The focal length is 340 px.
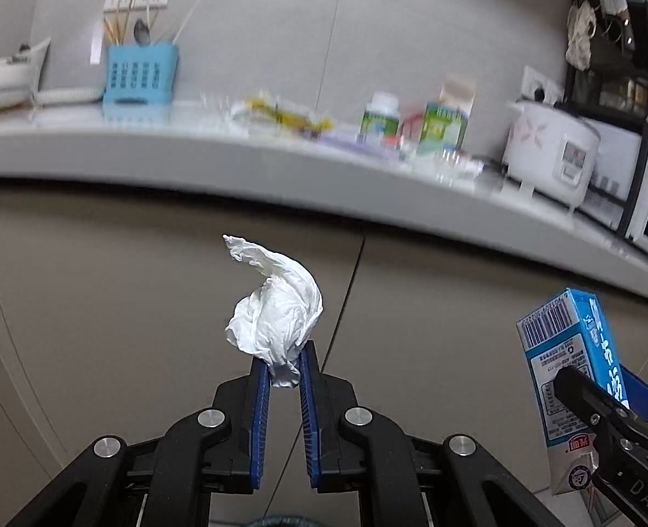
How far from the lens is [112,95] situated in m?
0.534

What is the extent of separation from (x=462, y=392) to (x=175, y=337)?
33.7 centimetres

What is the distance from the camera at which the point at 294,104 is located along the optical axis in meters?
0.678

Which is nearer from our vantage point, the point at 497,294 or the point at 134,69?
the point at 497,294

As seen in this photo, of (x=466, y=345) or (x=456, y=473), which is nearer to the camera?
(x=456, y=473)

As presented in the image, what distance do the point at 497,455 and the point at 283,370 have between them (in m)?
0.596

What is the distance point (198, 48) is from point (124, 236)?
0.578 metres

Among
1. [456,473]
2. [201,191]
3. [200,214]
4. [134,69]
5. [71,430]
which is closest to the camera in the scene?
[456,473]

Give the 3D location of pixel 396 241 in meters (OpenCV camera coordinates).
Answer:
(0.059, -0.018, 0.269)

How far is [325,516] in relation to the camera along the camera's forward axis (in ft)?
1.765

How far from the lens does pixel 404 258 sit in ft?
0.908

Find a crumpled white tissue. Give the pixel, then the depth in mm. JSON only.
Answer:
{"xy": [277, 313], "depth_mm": 117}

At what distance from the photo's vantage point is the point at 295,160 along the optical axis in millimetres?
214

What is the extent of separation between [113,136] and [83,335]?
217mm

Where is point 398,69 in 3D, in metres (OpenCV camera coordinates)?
(0.180, -0.436, 0.659)

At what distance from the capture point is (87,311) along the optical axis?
267 mm

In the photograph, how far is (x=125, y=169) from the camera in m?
0.200

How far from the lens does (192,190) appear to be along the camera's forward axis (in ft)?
0.706
